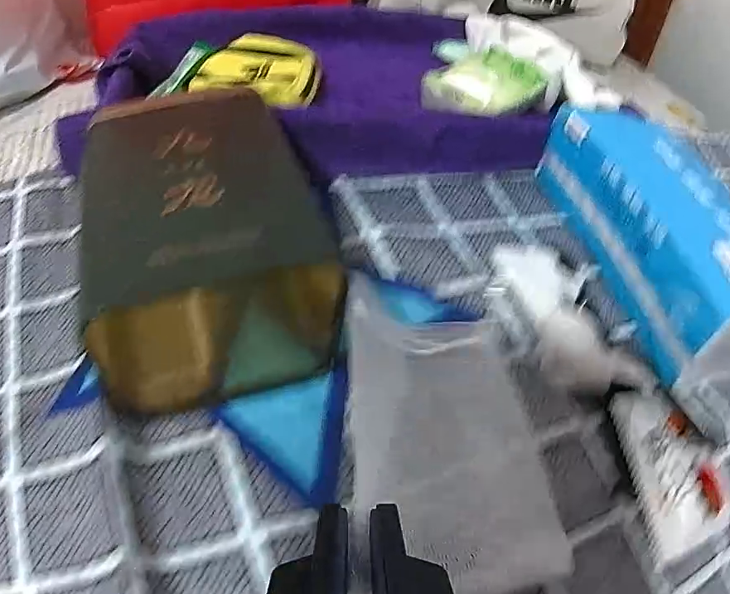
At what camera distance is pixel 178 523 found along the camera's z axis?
0.14 meters

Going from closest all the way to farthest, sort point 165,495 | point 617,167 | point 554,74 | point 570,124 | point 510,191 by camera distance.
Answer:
1. point 165,495
2. point 617,167
3. point 570,124
4. point 510,191
5. point 554,74

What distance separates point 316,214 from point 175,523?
10.6 cm

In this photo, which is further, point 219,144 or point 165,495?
point 219,144

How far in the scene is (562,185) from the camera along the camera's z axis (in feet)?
0.89

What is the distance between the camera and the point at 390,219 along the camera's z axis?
24.7 centimetres

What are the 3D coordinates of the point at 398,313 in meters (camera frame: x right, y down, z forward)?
(0.013, 0.007, 0.207)

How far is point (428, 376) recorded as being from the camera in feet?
0.60

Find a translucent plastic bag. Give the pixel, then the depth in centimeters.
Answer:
(438,428), 16.9 centimeters

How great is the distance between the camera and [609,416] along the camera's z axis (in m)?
0.18

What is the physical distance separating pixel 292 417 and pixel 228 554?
0.178 feet

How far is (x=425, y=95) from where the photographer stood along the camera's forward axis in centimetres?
32.0

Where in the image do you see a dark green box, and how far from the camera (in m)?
[198, 212], 0.146 m

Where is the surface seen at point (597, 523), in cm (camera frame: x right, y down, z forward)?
(8.4, 7.7, 15.4)

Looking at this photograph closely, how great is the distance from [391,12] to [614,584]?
0.43 m

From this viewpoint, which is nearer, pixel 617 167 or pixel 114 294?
pixel 114 294

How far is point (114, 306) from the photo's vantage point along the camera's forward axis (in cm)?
12.2

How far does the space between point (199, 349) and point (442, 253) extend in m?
0.13

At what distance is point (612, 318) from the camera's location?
22.9 cm
